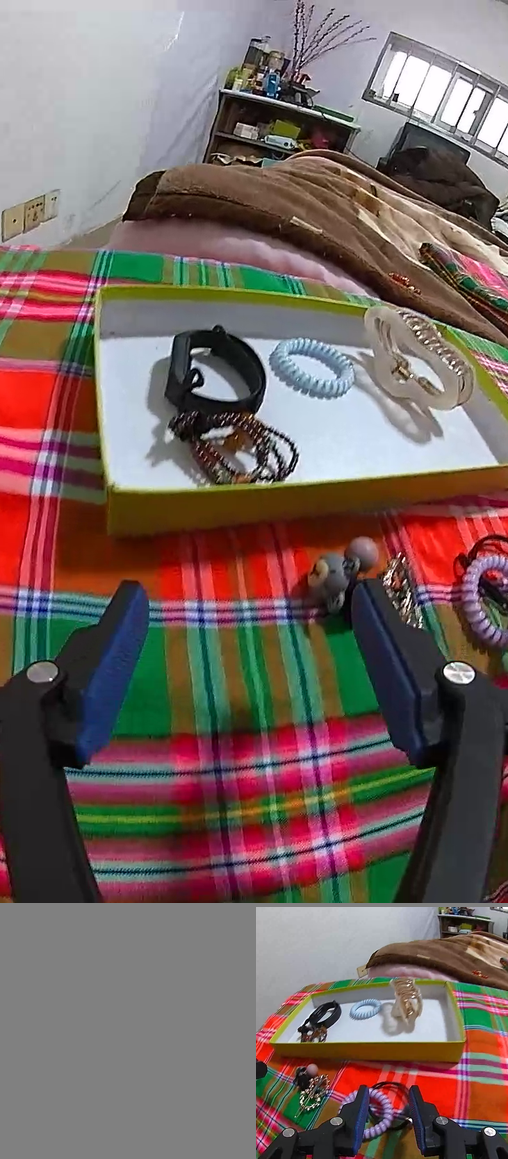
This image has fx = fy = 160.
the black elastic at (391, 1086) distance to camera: 0.160 m
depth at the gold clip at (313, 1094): 0.157 m
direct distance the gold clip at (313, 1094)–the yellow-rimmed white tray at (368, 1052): 0.079 m
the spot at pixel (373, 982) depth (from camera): 0.366 m
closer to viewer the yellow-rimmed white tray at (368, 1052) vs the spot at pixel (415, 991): The yellow-rimmed white tray at (368, 1052)
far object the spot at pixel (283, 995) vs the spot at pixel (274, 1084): The spot at pixel (283, 995)
